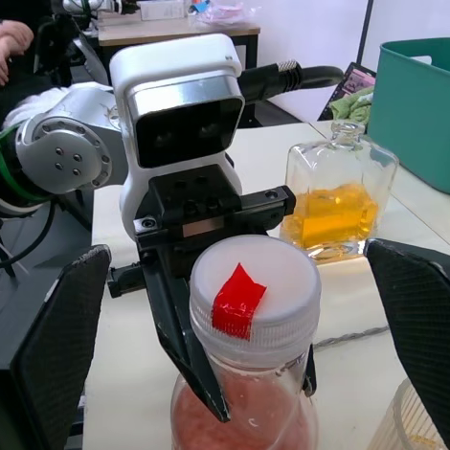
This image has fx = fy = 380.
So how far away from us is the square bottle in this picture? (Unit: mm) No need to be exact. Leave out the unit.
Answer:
364
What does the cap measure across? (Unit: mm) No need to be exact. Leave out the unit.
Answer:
35
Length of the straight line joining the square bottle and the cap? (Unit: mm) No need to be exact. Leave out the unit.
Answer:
294
